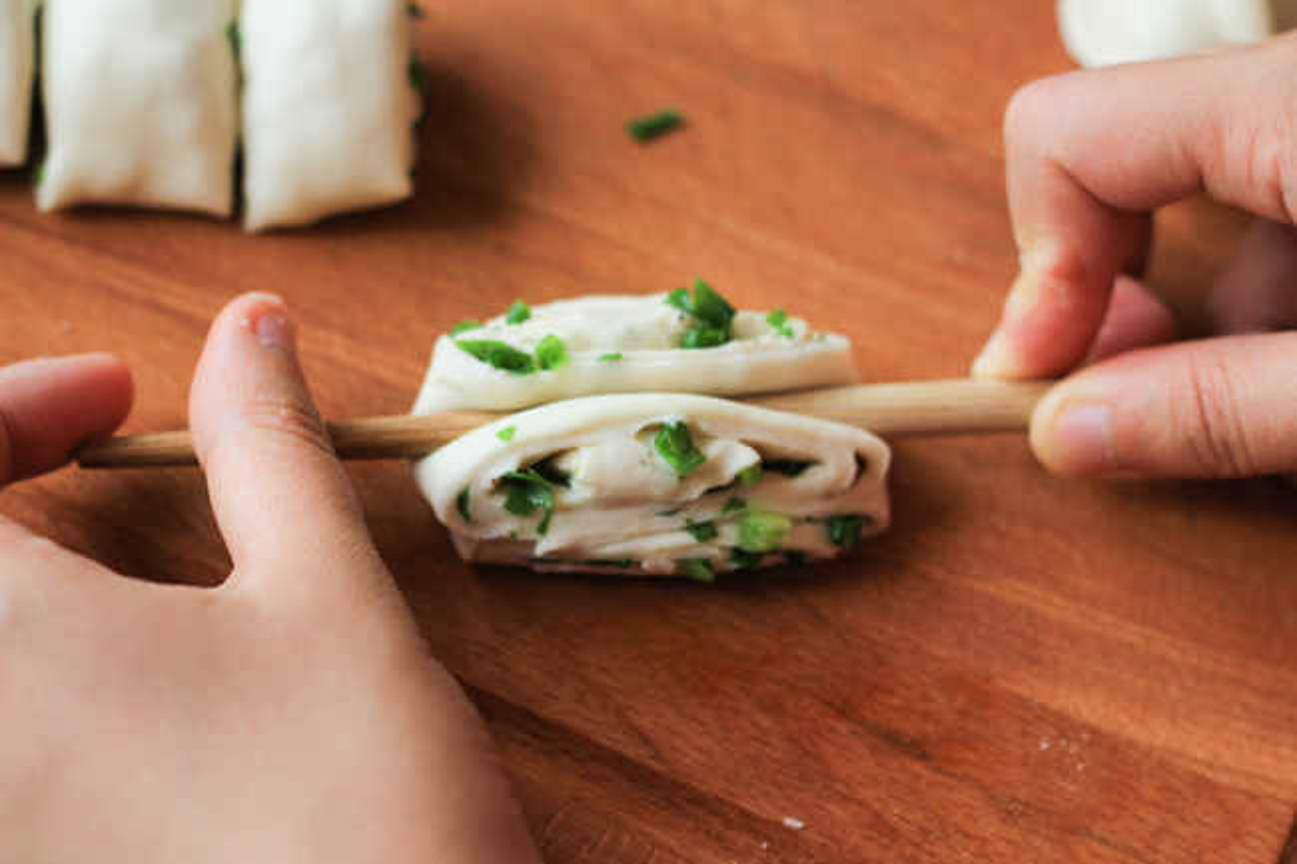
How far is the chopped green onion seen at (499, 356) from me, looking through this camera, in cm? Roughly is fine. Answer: 21cm
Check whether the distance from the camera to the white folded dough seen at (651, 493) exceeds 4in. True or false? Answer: true
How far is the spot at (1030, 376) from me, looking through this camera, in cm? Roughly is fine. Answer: 24cm
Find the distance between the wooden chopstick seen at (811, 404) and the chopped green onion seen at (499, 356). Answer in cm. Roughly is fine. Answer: 5cm
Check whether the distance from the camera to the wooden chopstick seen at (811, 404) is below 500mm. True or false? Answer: true
